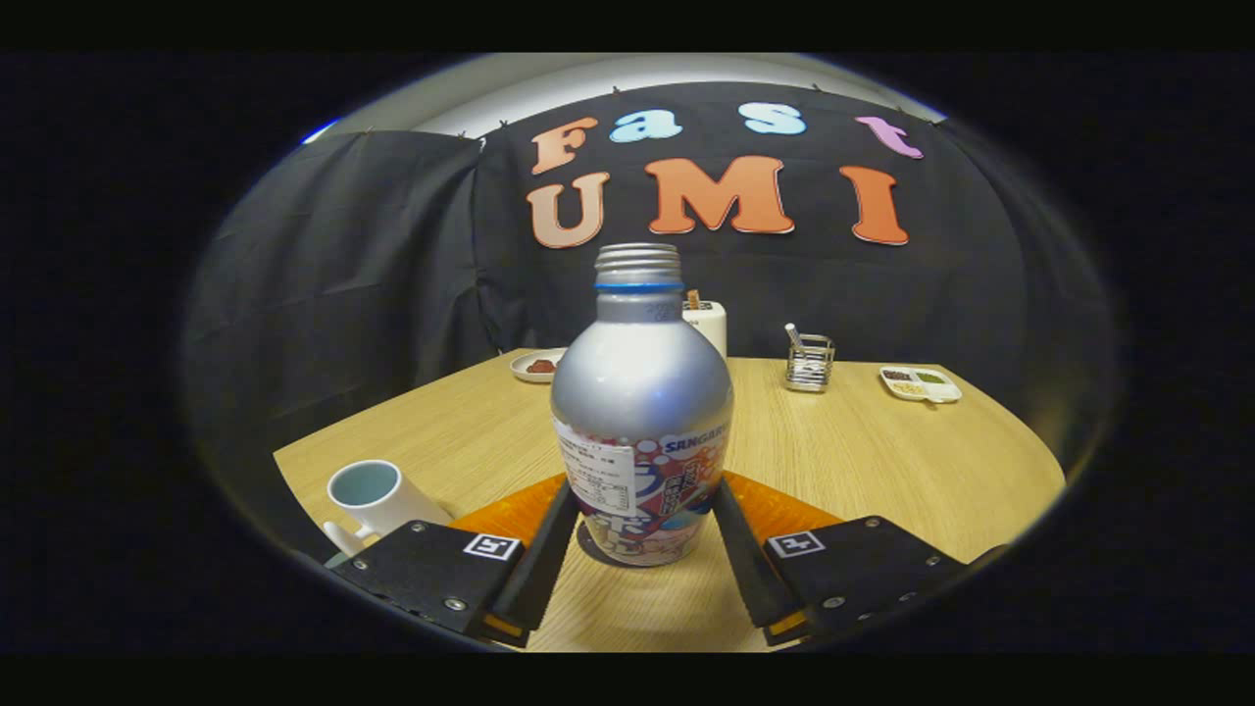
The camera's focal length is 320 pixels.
Input: Any idea how wide the bottle @ column 642, row 380 is (cm)? Reply in plain English.
Output: 6.3 centimetres, roughly.
